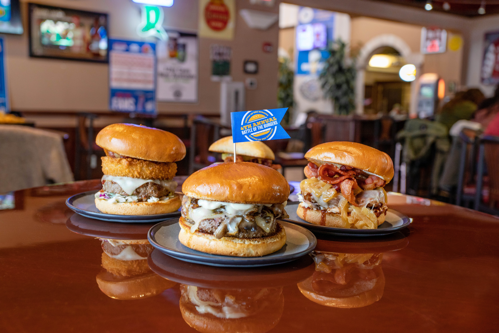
How long is the beef patty @ (242, 226) physically? -> About 11.3 centimetres.
Which would need a longer box to fit in, the black ceramic plate @ (187, 254) or the bottom bun @ (231, 242)? -> The black ceramic plate.
longest dimension the fried onion ring -> About 10.1 centimetres.
Tell me the width of the burger @ (234, 209) in the real world. -> About 11.4 centimetres.
i need the depth for the beef patty @ (242, 226) -> About 64.8 centimetres.
